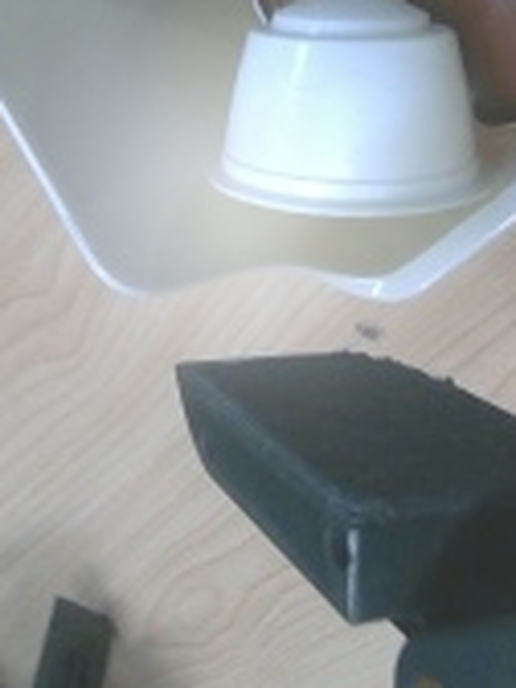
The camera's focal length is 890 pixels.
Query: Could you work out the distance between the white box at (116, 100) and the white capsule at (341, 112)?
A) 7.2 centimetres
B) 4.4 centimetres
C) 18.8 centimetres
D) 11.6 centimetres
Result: B)
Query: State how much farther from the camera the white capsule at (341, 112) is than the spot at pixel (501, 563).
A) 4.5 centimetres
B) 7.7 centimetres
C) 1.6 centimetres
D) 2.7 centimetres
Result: B)
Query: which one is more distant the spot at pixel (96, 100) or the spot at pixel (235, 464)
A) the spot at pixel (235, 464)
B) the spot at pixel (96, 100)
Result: B)
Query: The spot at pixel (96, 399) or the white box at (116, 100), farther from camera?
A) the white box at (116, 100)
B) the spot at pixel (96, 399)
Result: B)
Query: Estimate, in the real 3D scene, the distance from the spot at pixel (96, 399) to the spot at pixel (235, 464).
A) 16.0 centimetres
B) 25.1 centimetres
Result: B)
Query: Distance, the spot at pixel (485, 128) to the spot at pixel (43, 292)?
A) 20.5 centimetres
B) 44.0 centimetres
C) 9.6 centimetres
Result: A)
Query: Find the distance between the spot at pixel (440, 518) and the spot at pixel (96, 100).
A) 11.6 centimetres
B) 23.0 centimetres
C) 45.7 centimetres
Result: A)
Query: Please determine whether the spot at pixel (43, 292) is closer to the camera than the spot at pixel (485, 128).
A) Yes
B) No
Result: B)
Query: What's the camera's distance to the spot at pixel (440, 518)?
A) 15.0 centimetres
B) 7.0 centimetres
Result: B)
